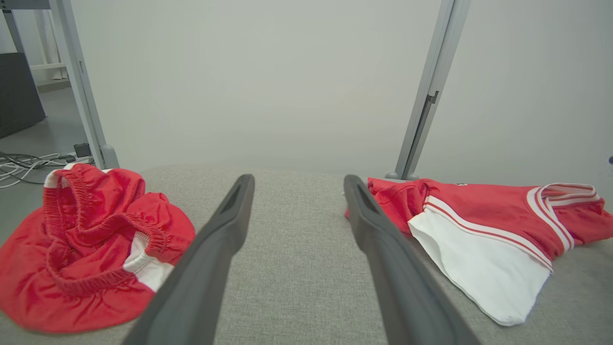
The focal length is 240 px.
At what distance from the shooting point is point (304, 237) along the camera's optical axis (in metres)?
0.289

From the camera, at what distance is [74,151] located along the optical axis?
125.0 centimetres

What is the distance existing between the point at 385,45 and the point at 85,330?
2.390 ft

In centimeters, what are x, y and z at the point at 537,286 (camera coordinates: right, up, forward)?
(25.0, -13.0, 24.2)

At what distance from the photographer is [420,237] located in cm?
27.5

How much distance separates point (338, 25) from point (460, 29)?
1.010 feet

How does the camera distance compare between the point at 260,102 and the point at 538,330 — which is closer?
the point at 538,330

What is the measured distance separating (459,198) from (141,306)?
1.225 ft

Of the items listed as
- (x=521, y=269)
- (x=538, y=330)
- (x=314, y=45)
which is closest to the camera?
(x=538, y=330)

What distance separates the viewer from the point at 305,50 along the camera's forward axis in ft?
2.054

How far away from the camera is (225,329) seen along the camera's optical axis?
0.194m

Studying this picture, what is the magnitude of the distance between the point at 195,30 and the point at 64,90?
294.0 cm

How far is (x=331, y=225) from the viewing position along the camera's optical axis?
1.023 feet

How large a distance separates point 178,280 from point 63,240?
0.268 metres

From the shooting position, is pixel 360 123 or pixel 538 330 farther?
pixel 360 123

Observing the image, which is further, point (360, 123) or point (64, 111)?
point (64, 111)

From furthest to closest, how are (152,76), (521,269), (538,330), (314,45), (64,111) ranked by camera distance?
(64,111) > (152,76) > (314,45) > (521,269) > (538,330)

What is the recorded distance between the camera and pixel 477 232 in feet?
0.949

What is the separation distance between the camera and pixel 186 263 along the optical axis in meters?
0.065

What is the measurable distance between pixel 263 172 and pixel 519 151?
78.1cm

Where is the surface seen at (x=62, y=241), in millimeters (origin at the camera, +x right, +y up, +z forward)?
(-227, -71, 210)

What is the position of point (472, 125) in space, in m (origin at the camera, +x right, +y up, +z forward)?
(0.492, 0.119, 0.683)

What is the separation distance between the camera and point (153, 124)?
0.752 meters
